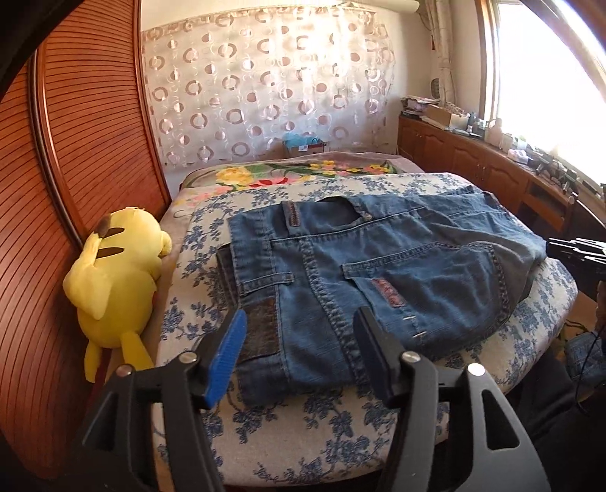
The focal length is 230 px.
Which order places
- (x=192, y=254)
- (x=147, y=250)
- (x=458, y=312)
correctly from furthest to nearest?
1. (x=147, y=250)
2. (x=192, y=254)
3. (x=458, y=312)

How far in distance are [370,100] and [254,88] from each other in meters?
1.06

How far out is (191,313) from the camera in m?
0.23

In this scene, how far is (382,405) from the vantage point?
15.3cm

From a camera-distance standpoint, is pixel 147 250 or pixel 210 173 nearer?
pixel 147 250

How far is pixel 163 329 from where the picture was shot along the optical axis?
0.21m

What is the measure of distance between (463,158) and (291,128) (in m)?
1.48

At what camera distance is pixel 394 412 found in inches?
5.74

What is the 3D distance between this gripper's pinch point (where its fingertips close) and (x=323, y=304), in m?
0.08

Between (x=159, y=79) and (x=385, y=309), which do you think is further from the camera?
(x=159, y=79)

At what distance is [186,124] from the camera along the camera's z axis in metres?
1.65

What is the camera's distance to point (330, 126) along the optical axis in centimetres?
192.6

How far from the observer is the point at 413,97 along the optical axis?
166.9cm

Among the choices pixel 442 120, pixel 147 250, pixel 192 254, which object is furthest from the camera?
pixel 442 120

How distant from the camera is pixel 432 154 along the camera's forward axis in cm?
166.9

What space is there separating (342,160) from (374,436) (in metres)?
1.44

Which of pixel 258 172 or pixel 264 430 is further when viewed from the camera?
pixel 258 172

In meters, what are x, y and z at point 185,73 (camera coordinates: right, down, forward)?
(-0.965, -1.492, 1.346)

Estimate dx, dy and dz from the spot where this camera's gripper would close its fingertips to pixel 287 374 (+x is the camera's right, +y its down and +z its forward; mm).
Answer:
(-9, 54, 19)

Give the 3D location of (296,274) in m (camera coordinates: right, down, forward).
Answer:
(-0.004, 0.024, 0.245)

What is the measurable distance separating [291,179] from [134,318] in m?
0.98

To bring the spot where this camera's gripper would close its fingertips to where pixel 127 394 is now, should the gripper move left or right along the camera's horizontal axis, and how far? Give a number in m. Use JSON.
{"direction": "left", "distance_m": 0.055}

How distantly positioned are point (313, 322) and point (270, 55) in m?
2.11

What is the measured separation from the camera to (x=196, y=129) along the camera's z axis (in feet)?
5.58

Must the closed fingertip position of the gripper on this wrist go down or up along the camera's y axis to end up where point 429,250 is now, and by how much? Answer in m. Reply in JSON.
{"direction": "up", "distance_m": 0.036}

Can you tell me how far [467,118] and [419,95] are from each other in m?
0.73

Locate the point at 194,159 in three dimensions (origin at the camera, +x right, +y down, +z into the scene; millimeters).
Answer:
(-982, -851, 1866)
